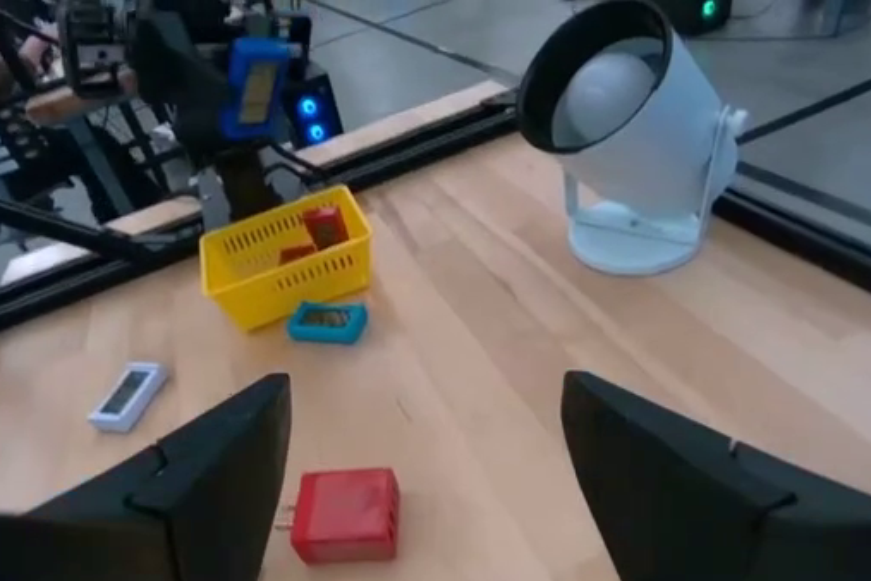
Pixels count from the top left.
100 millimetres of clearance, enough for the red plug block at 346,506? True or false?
True
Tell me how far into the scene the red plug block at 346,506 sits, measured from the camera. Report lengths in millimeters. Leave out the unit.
314
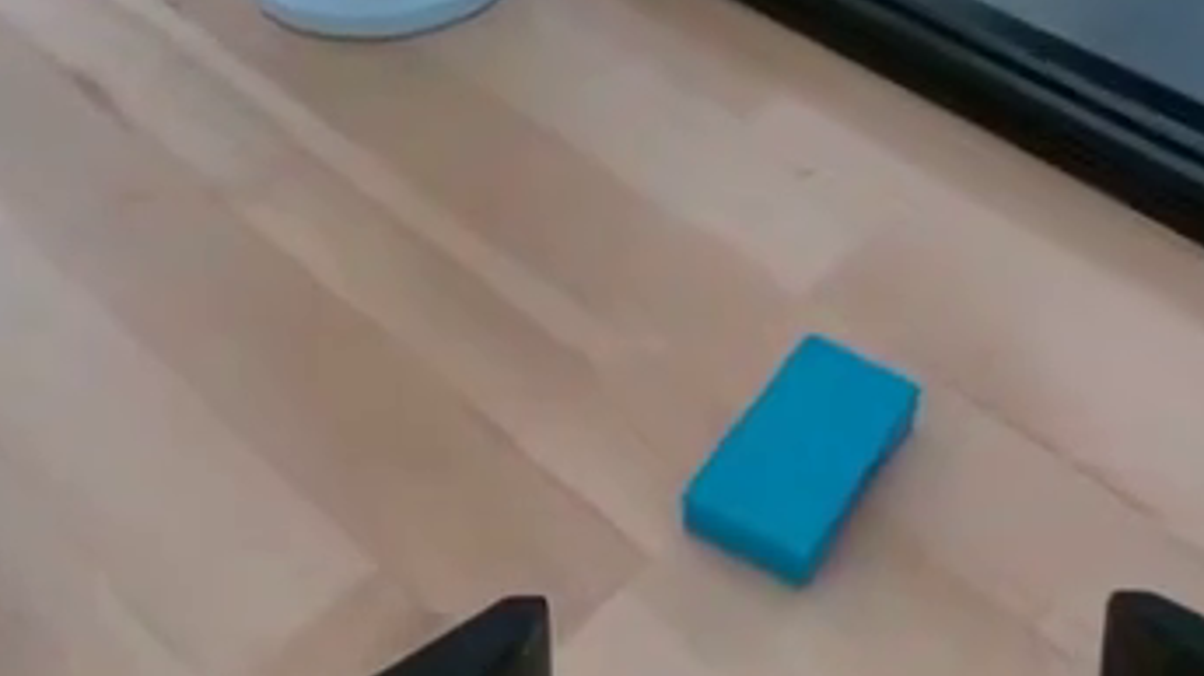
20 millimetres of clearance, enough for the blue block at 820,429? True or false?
False
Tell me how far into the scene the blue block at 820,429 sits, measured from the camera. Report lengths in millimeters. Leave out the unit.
283
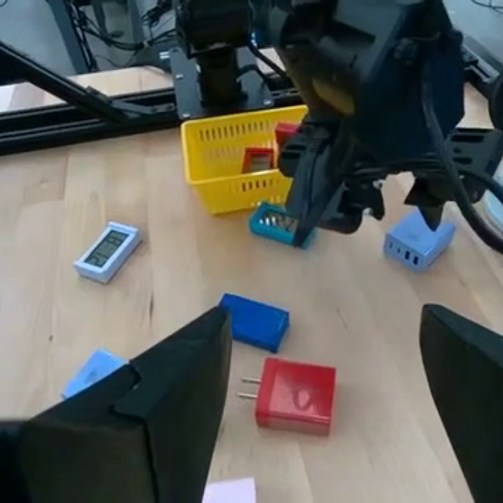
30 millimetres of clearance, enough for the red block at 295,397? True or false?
False
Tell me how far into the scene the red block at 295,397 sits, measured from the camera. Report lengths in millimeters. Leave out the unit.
327
